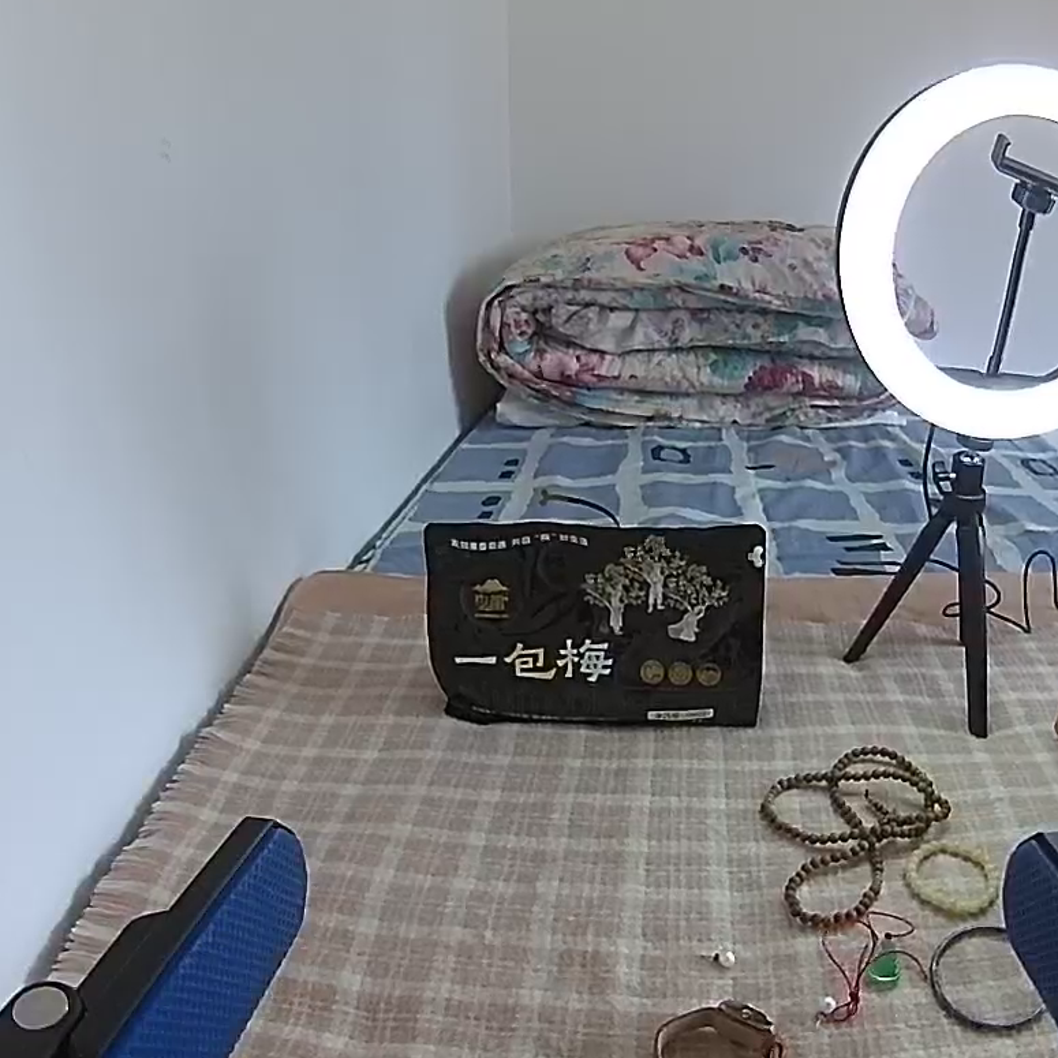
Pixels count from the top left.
Query: What's the range from the camera to the tripod at (1035, 194), in inches?
Result: The camera is 17.6 in from the tripod at (1035, 194).
Query: Can I get the width of the black snack bag, in inches?
Result: Something like 5.6 in.
Query: what length is the black snack bag
In inches, please.
Result: It comes to about 9.2 in.
